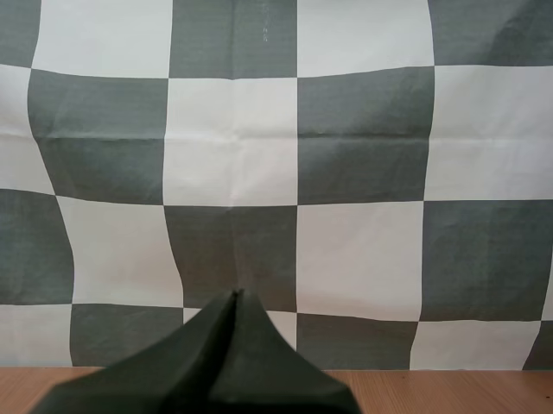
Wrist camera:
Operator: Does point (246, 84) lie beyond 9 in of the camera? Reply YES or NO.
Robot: YES
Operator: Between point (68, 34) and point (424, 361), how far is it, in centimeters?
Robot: 62.2 cm
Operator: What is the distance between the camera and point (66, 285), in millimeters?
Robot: 445 mm
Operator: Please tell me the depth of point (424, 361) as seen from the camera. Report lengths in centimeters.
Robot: 45.2 cm
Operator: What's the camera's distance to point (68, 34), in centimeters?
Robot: 40.3 cm
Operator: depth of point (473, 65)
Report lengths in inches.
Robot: 15.0 in
